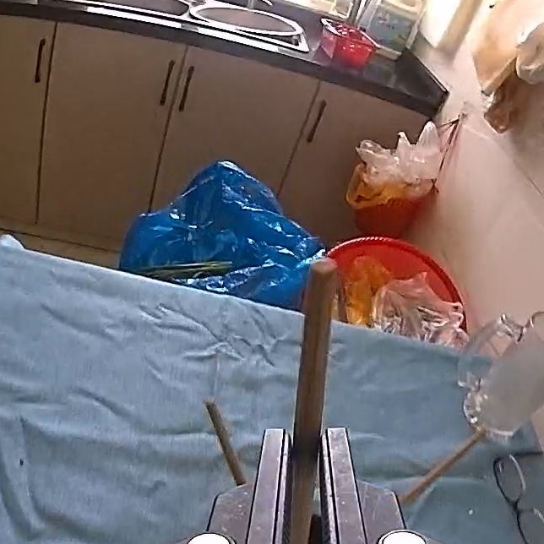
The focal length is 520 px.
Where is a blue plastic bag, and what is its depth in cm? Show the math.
Position in the image: (227, 236)
Opposite edges: (156, 211), (322, 251)
Apparent size = sqrt((322 - 156)^2 + (251 - 211)^2) = 171 px
Real size ≈ 28.8 cm
Depth = focal length * real size / apparent size = 520 * 28.8 / 171 = 87.6 cm
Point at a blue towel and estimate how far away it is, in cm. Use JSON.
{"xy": [54, 442], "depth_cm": 39.9}
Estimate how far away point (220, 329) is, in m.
0.569
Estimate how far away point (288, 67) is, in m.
1.256
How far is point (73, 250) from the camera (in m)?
1.543
